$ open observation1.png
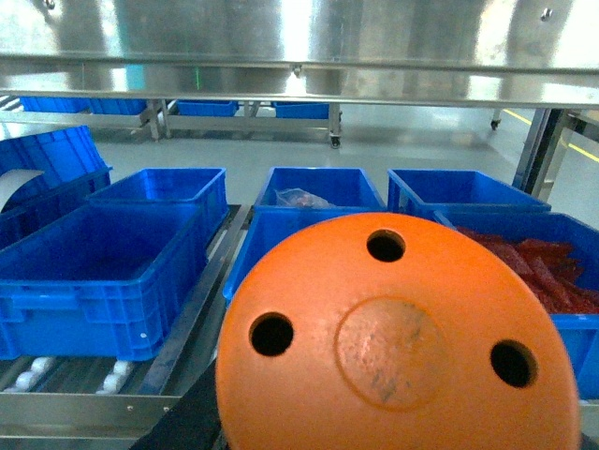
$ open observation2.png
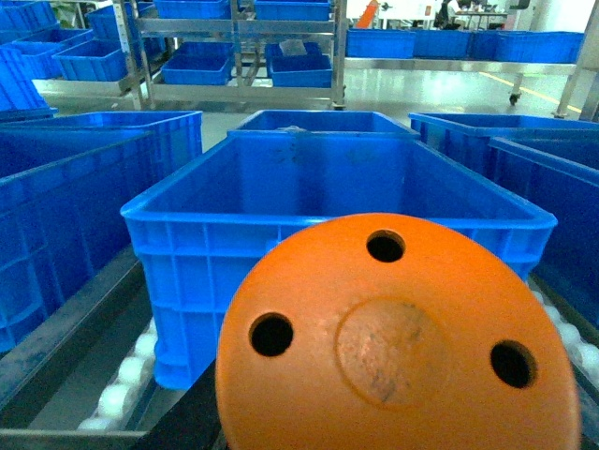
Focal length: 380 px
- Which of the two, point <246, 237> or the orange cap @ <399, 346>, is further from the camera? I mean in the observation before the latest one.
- Point <246, 237> is deeper.
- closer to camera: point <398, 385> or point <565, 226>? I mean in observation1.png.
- I'd say point <398, 385>.
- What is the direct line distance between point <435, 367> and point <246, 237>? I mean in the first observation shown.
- Close to 75cm.
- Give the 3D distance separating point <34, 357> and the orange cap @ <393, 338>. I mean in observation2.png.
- It's about 38cm.
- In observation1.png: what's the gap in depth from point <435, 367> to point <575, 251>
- That's about 83cm.
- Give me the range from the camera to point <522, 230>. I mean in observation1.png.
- Looks like 98cm.
